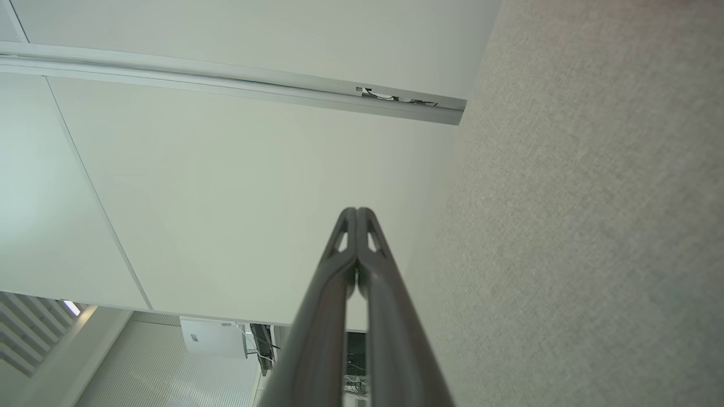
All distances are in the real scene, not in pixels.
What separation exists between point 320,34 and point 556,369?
63.7cm

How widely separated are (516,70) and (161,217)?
1025 millimetres

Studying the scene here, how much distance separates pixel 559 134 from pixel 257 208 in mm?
815

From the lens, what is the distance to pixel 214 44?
23.18 inches

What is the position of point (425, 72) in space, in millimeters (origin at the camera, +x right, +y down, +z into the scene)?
(143, -281, 609)

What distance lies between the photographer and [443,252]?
36.2 centimetres

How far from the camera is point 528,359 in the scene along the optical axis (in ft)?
0.61

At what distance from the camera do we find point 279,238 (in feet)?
3.06

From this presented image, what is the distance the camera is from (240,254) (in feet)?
3.22

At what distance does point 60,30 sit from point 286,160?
1.864ft

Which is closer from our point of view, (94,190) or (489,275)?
(489,275)

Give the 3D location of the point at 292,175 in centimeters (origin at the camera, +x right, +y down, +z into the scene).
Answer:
(-19.2, -6.9, 78.2)

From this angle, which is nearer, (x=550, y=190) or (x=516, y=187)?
(x=550, y=190)

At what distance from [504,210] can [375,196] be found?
0.59 meters

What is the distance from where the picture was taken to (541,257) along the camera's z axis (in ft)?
0.61

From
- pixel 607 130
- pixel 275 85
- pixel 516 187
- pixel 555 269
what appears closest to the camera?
pixel 607 130

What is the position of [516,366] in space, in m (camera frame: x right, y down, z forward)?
(0.114, 0.122, 0.197)

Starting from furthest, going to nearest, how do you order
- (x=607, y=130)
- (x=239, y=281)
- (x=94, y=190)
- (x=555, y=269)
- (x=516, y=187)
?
(x=239, y=281) → (x=94, y=190) → (x=516, y=187) → (x=555, y=269) → (x=607, y=130)

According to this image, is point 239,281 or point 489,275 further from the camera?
point 239,281

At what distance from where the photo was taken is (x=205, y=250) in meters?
0.97

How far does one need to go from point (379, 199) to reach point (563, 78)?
64.6 centimetres

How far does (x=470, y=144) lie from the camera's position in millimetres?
324

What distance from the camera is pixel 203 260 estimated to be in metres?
1.00
